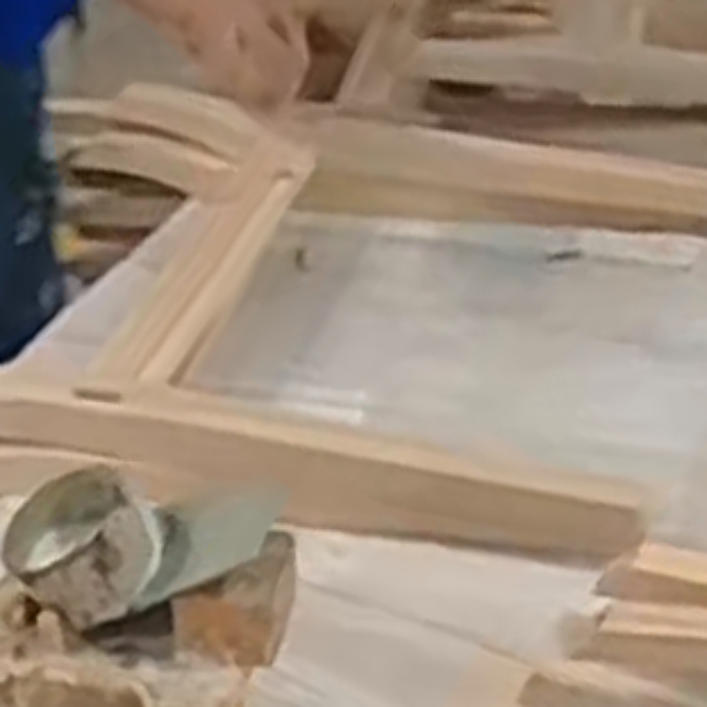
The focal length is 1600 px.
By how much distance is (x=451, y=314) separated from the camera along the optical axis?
142.5 centimetres

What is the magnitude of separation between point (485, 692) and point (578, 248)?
1.894 ft

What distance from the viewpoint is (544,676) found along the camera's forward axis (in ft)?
3.363

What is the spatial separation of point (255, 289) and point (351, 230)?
13.6 centimetres

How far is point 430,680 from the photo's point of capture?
103.6 cm

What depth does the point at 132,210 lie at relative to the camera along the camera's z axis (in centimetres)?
207.0

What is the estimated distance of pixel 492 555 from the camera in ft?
3.736

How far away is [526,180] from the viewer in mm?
1518

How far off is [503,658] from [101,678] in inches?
11.82

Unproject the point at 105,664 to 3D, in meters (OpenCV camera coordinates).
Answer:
(-0.134, 0.168, 0.851)

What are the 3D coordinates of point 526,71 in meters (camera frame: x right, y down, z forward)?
(0.190, -0.310, 1.830)

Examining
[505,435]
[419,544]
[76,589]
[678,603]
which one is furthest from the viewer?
[505,435]

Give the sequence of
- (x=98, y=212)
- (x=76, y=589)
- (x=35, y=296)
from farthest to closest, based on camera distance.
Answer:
(x=98, y=212) > (x=35, y=296) > (x=76, y=589)

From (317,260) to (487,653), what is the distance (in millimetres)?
573

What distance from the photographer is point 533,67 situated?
5.958ft

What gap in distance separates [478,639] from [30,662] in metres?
0.316

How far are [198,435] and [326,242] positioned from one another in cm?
42.4

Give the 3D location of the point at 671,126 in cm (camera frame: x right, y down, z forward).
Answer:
(35.4, -25.1, 184.7)

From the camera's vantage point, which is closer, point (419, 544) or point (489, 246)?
point (419, 544)

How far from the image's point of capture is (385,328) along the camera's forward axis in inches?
55.84

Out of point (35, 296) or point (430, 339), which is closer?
point (430, 339)

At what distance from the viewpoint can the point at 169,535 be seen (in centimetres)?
87.4
